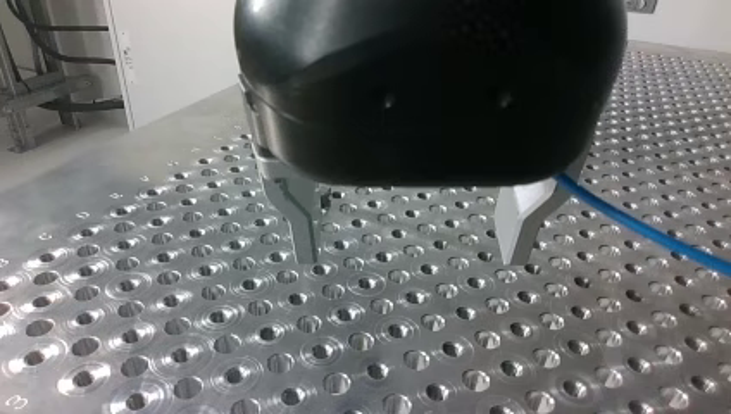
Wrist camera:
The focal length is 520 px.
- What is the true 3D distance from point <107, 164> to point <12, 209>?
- 2.1 inches.
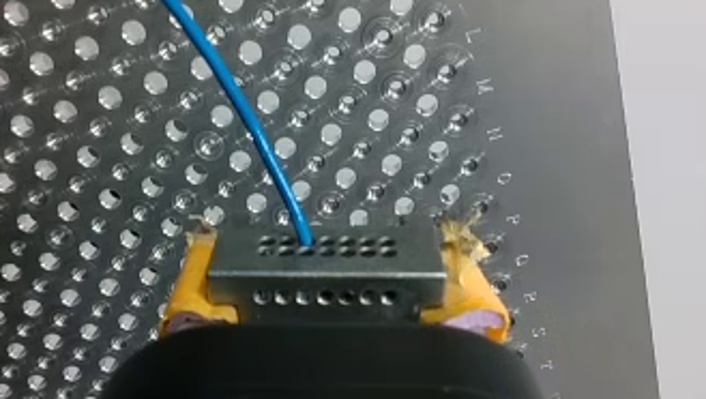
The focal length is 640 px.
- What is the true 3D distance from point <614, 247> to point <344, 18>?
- 6.0 inches.
